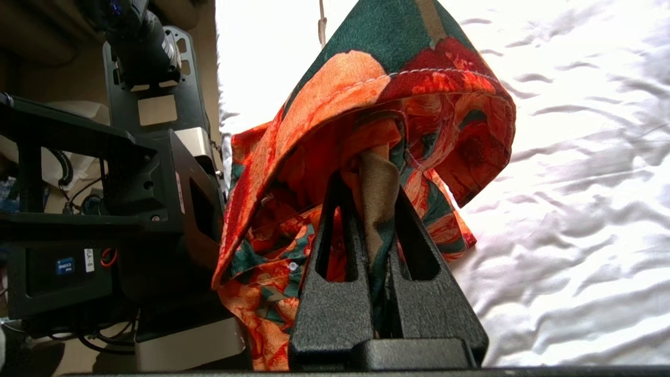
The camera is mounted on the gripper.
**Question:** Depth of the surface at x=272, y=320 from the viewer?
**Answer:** About 19.4 inches.

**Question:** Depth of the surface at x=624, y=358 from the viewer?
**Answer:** About 16.8 inches.

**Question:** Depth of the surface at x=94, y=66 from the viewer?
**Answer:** About 56.7 inches.

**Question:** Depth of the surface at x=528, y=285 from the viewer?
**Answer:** About 18.3 inches.

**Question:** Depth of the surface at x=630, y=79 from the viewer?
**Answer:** About 20.5 inches.

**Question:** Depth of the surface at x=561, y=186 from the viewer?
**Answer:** About 19.5 inches.

